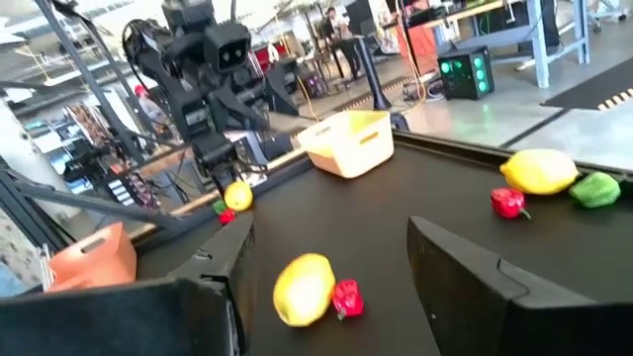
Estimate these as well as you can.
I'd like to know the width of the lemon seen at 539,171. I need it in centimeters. I'd put it at 5.0 cm.
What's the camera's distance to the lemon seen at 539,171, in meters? Looks like 0.349 m.
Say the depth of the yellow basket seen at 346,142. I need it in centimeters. Roughly 57.5 cm.
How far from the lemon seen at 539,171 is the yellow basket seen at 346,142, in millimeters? Straight line: 300 mm.
